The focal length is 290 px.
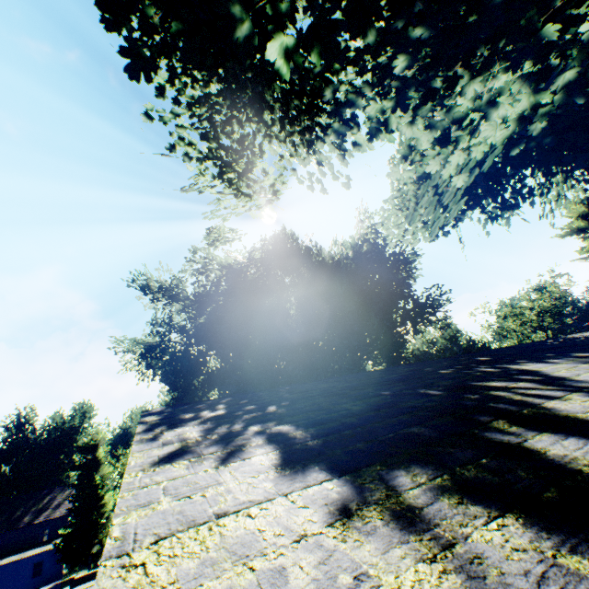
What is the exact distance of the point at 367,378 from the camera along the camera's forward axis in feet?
20.7

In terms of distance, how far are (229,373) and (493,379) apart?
22988 mm

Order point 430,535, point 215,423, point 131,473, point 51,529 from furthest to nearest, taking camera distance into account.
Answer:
point 51,529 > point 215,423 > point 131,473 > point 430,535

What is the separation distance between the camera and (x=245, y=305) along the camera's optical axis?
22.1 metres

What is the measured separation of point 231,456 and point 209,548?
1.13 meters

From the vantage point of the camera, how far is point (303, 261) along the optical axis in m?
22.0

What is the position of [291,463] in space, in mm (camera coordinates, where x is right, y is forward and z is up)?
(-21, 1890, -1084)

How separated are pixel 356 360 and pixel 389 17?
2353cm

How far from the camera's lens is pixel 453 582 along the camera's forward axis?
32.1 inches

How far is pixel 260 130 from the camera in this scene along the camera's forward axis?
9.03 meters

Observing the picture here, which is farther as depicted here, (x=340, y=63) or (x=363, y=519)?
(x=340, y=63)

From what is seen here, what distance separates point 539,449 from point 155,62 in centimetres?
695

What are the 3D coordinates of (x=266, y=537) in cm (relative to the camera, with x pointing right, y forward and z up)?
(-11, 113, -94)

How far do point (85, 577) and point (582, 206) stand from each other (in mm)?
60379

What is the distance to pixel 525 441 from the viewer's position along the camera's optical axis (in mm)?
1745

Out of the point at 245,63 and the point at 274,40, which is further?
the point at 245,63

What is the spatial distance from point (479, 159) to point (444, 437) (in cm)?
616

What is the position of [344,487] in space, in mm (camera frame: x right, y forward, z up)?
(249, 1464, -958)

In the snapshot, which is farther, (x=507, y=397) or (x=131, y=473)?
(x=507, y=397)

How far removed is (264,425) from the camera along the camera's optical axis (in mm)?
3082

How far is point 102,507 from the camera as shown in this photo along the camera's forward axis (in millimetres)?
38500

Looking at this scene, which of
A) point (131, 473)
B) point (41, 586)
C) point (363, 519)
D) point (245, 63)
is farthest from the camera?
point (41, 586)

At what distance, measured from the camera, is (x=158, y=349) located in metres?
22.9
